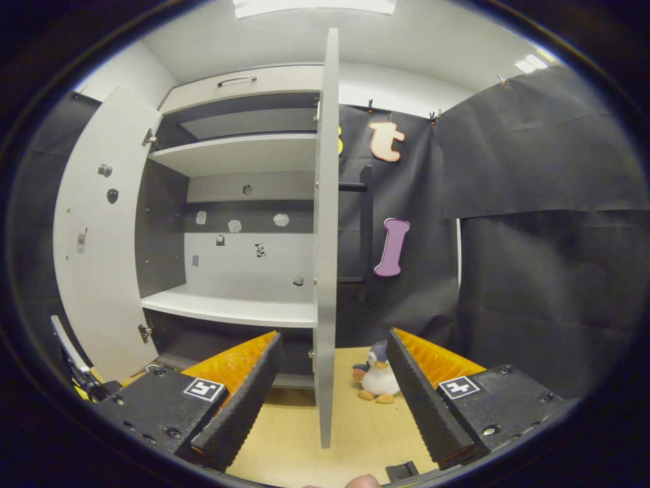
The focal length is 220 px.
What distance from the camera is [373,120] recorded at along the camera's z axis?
928mm

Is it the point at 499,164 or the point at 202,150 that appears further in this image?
the point at 499,164

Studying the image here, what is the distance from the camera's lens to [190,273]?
651mm

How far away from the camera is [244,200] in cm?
65.0

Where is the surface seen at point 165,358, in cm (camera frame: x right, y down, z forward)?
(-48.1, 38.2, 42.3)

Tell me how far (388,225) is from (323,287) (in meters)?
0.812

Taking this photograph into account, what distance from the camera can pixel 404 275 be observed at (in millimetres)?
940

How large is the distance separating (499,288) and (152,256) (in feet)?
3.772

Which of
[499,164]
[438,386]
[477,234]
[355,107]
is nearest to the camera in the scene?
[438,386]

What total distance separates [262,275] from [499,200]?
2.924ft

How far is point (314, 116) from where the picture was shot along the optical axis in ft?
1.774

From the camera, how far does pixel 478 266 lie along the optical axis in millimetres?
709

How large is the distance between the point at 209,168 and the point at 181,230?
255 mm

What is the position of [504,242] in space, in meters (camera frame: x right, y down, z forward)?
(0.646, -0.009, 0.582)

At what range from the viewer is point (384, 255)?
930mm

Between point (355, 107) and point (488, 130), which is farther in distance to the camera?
point (355, 107)

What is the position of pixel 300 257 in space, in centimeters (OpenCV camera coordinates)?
(-7.7, 4.9, 66.9)

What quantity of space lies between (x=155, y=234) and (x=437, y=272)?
1133 mm

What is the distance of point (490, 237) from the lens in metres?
0.650

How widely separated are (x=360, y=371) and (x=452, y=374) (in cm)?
63.8

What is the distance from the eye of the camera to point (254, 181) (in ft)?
2.123

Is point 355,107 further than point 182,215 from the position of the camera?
Yes

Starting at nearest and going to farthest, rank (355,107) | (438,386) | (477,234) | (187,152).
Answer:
(438,386), (187,152), (477,234), (355,107)
